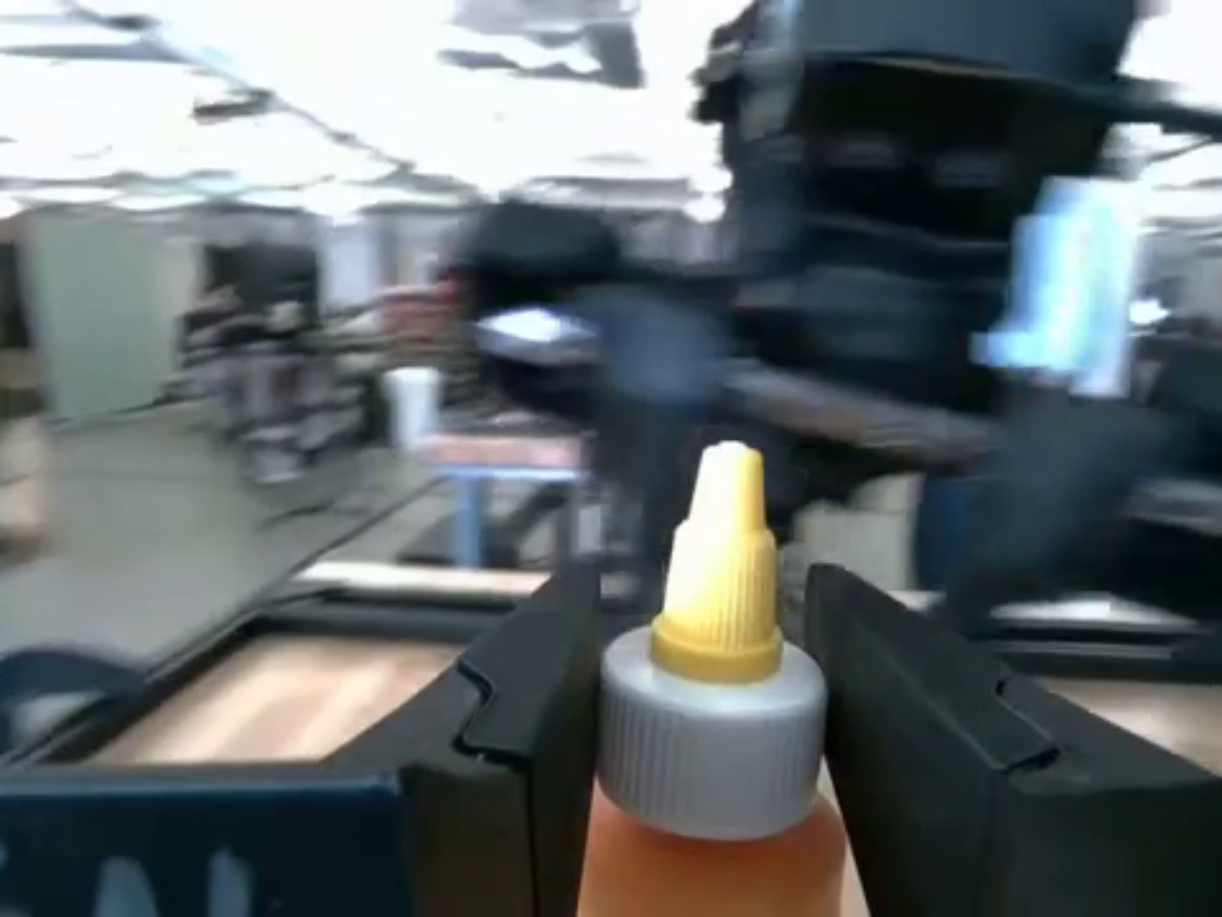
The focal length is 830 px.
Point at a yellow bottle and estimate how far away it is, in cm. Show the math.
Location: (719, 831)
Edge pixels: (604, 680), (821, 680)
Span in pixels = 821 - 604 = 217 px
True span ~ 2.4 cm
Depth = focal length * true span / span in pixels = 830 * 2.4 / 217 = 9.2 cm
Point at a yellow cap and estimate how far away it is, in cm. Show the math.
Location: (719, 638)
Edge pixels: (717, 444), (717, 681)
Span in pixels = 681 - 444 = 237 px
True span ~ 2.6 cm
Depth = focal length * true span / span in pixels = 830 * 2.6 / 237 = 9.1 cm
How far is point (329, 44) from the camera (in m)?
4.416
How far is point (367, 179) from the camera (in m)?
4.675
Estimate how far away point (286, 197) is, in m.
4.655
